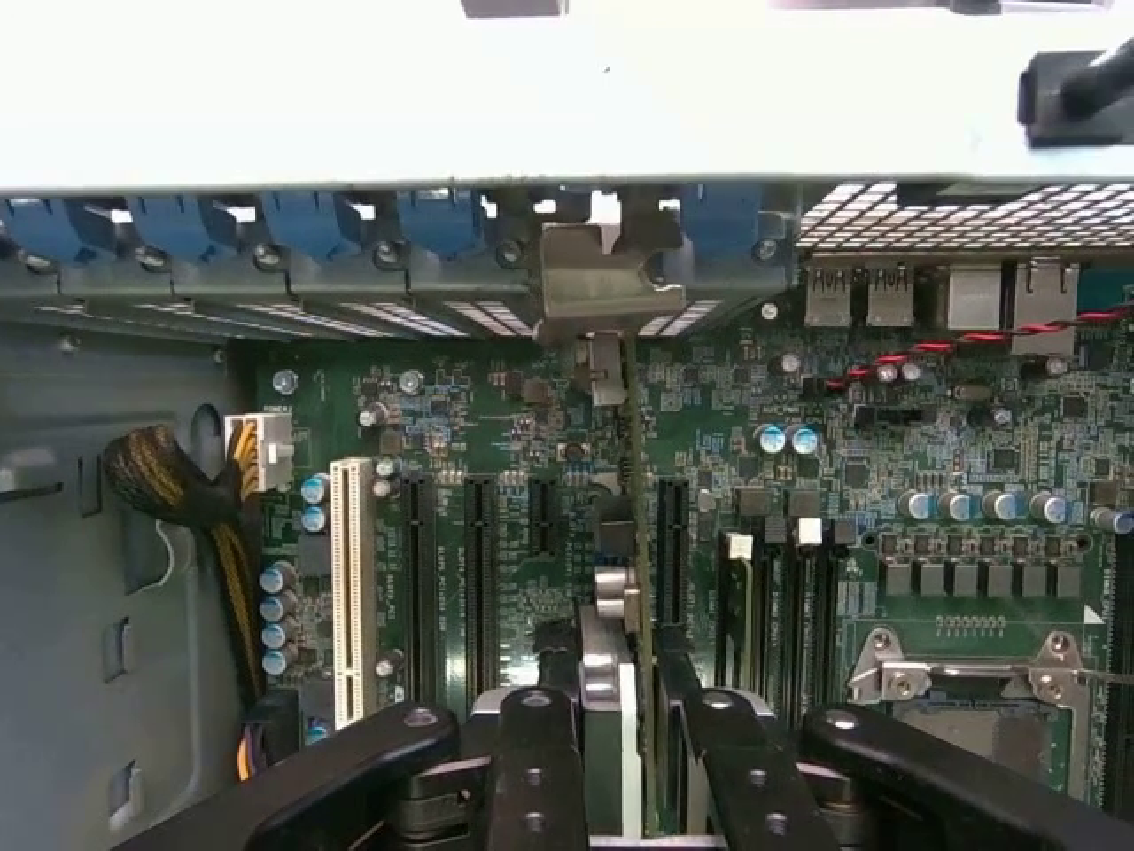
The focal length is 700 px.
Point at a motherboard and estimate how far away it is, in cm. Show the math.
Position in the image: (888, 539)
Endpoints: (288, 492), (1112, 565)
Size in pixels = sqrt((1112 - 288)^2 + (565 - 492)^2) = 827 px
True size ≈ 26.5 cm
Depth = focal length * true size / size in pixels = 700 * 26.5 / 827 = 22.4 cm
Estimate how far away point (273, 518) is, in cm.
23.0
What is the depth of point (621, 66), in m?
0.071
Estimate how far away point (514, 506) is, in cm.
22.6
